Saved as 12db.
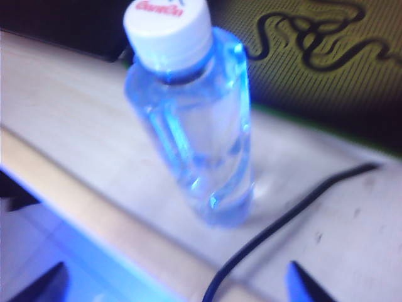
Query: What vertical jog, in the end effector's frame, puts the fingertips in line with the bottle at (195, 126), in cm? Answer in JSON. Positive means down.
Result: {"down_cm": -2.6}
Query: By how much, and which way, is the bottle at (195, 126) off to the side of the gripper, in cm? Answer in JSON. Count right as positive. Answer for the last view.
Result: {"right_cm": 0.4}
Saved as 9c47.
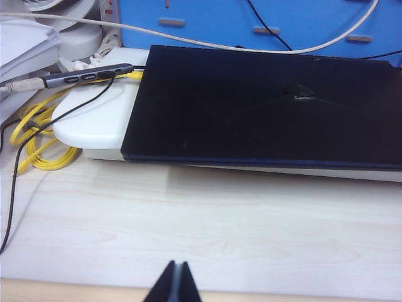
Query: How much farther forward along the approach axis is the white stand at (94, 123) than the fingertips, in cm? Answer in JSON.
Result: {"value_cm": 22.0}
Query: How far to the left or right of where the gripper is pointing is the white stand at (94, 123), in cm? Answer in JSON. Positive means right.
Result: {"right_cm": -11.3}
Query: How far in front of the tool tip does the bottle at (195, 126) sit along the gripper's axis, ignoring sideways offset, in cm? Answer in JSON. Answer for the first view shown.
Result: {"value_cm": 4.9}
